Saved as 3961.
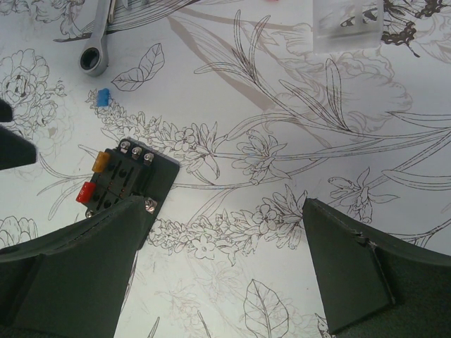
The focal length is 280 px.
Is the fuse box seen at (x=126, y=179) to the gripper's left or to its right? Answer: left
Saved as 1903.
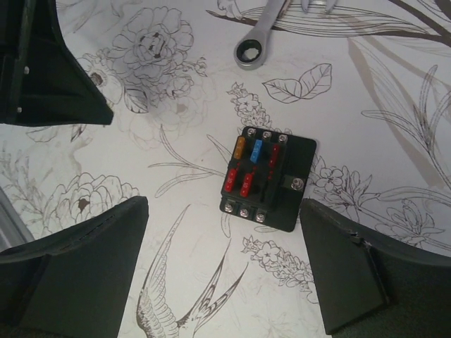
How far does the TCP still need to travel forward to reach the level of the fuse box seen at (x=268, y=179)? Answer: around 6.4 cm
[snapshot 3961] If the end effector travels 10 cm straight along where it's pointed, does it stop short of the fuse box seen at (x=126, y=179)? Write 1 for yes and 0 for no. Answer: 0
